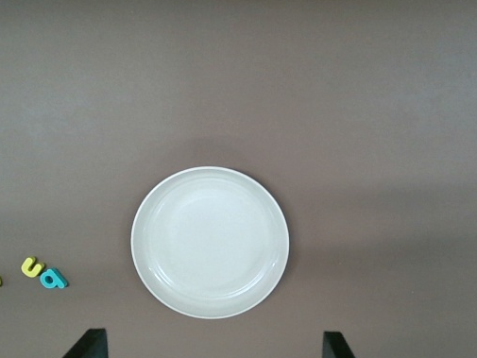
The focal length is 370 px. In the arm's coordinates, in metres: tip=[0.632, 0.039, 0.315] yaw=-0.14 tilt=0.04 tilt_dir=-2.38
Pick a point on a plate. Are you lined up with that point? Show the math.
Plate: pixel (209, 235)
Going straight down, the gripper lands at: (236, 217)
Error right in the image: about -0.036 m
Error up in the image: about -0.024 m
Image right, in the arm's axes = (cos(yaw), sin(yaw)) = (cos(-0.14), sin(-0.14)) = (0.990, -0.140)
Image up, in the arm's axes = (-sin(yaw), cos(yaw)) = (0.140, 0.990)
Move = error right * image right + error up * image up = -0.036 * (0.990, -0.140) + (-0.024) * (0.140, 0.990) = (-0.039, -0.019) m
Target = tip + move = (0.632, 0.039) + (-0.039, -0.019) = (0.593, 0.020) m
Length of the move = sqrt((-0.039)^2 + (-0.019)^2) = 0.043 m
Lined up (within 0.02 m)? 0.043 >= 0.02, so no
